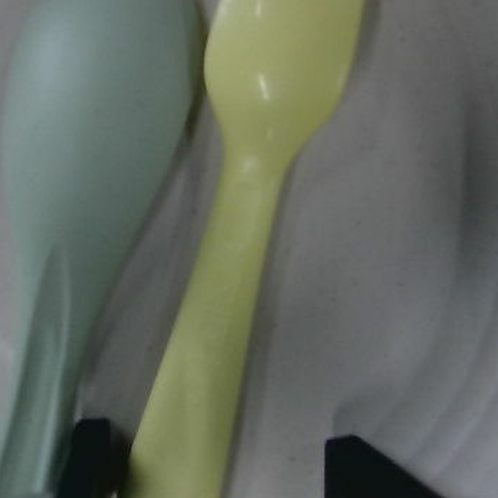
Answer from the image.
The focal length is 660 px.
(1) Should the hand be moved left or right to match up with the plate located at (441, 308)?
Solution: right
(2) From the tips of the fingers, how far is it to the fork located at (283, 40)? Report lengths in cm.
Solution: 10 centimetres
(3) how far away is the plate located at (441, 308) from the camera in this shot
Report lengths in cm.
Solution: 14 centimetres
